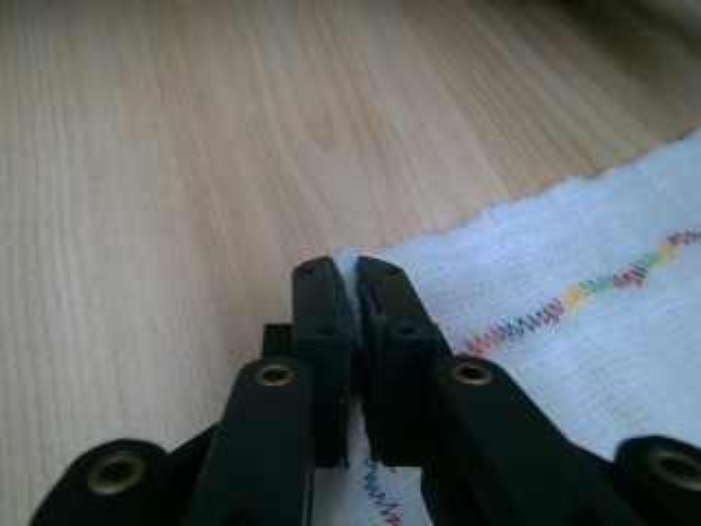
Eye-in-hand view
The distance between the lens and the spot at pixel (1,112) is 12.8 centimeters.
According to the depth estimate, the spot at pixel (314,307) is 8.1 centimeters from the camera.
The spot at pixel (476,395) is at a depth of 6.3 centimeters.
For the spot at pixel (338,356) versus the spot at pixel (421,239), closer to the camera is the spot at pixel (338,356).
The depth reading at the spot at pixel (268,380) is 6.6 centimeters.
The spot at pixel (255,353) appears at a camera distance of 11.1 centimeters.
